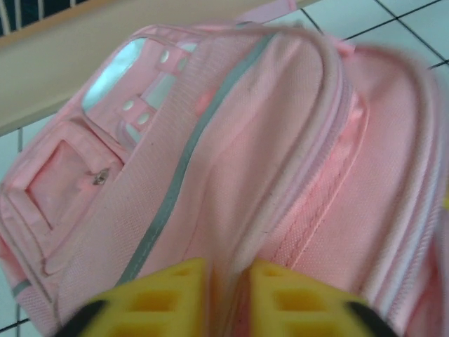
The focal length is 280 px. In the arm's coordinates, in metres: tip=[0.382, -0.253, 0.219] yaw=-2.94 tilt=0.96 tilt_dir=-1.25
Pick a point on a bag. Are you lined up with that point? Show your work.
Bag: pixel (226, 144)
Spot straight below the gripper: (227, 271)
Gap right in the picture ~ -0.001 m
Gap up in the picture ~ 0.059 m
Picture right, in the arm's axes = (cos(yaw), sin(yaw)) = (cos(-2.94), sin(-2.94)) = (-0.980, -0.200)
Picture up, in the arm's axes = (-sin(yaw), cos(yaw)) = (0.200, -0.980)
Move = gap right * picture right + gap up * picture up = -0.001 * (-0.980, -0.200) + 0.059 * (0.200, -0.980) = (0.013, -0.058) m
New position = tip + move = (0.382, -0.253) + (0.013, -0.058) = (0.395, -0.311) m
Distance to move = sqrt(0.013**2 + (-0.058)**2) = 0.059 m
Lined up (within 0.02 m)? 0.059 >= 0.02, so no
